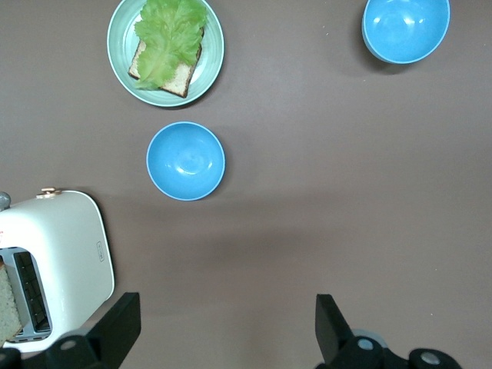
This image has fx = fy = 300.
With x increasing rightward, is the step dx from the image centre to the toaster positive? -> no
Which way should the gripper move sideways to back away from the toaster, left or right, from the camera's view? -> right
